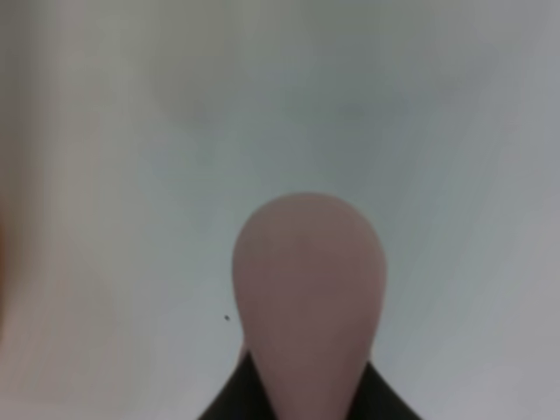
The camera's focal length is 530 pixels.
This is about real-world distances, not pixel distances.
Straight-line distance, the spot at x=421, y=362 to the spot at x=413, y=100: 144 millimeters.
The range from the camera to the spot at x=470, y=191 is 281 millimeters.
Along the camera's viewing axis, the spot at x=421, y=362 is 297 millimeters out.
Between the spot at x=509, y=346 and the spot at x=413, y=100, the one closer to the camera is the spot at x=509, y=346.
